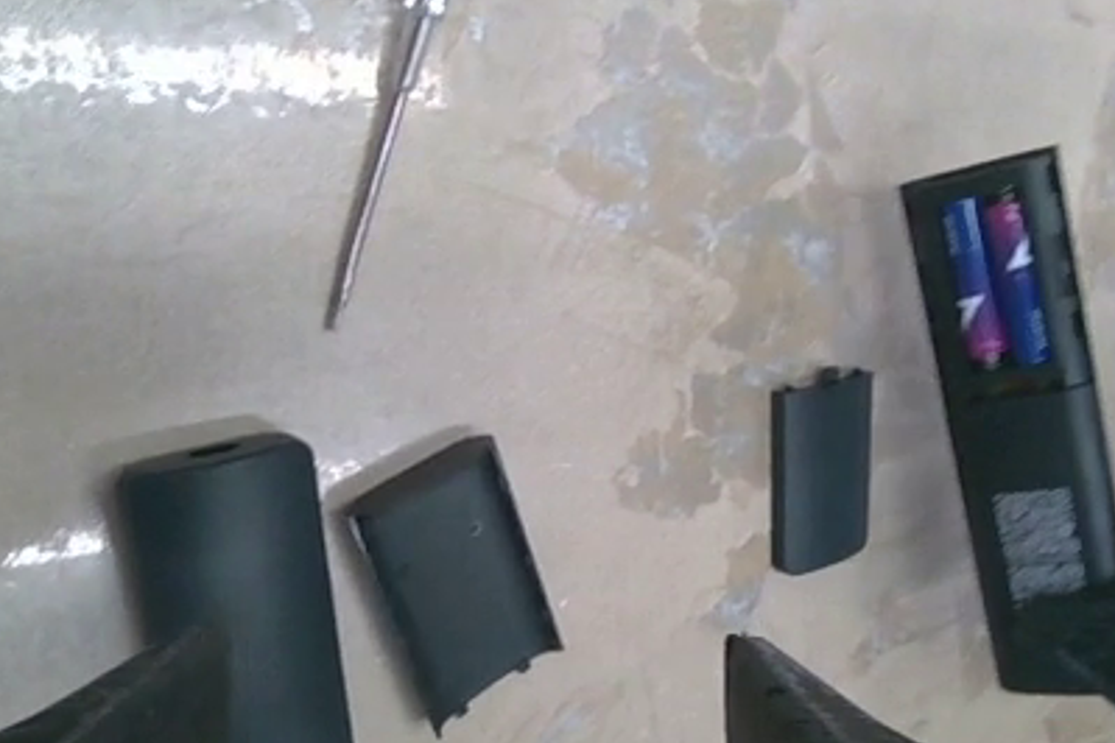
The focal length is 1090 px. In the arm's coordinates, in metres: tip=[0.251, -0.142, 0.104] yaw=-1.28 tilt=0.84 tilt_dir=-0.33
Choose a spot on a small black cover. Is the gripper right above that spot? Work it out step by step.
Small black cover: at (442, 534)
Spot straight below the gripper: (263, 529)
Error right in the picture: about 0.044 m
Error up in the picture: about -0.009 m
Picture right, in the arm's axes = (cos(yaw), sin(yaw)) = (cos(-1.28), sin(-1.28)) = (0.287, -0.958)
Picture up, in the arm's axes = (-sin(yaw), cos(yaw)) = (0.958, 0.287)
Move = error right * picture right + error up * picture up = 0.044 * (0.287, -0.958) + (-0.009) * (0.958, 0.287) = (0.004, -0.045) m
New position = tip + move = (0.251, -0.142) + (0.004, -0.045) = (0.255, -0.187) m
Distance to move = sqrt(0.004^2 + (-0.045)^2) = 0.045 m
Lined up (within 0.02 m)? 0.045 >= 0.02, so no
